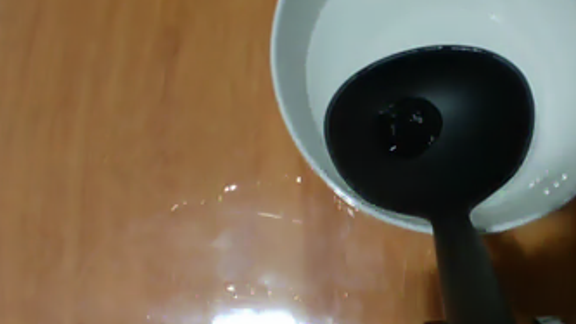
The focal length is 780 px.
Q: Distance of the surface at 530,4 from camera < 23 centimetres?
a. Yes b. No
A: b
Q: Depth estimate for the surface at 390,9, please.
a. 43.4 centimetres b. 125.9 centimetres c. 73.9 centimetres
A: a
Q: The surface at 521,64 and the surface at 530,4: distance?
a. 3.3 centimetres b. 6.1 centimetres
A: a
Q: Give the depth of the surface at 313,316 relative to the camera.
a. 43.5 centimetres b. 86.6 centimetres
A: a
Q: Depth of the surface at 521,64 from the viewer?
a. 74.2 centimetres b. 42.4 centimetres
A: b
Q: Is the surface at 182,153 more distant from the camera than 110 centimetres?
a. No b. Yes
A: a
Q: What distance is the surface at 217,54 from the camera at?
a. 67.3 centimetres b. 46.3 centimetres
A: b
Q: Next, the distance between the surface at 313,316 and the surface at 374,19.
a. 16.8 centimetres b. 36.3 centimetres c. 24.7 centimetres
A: a
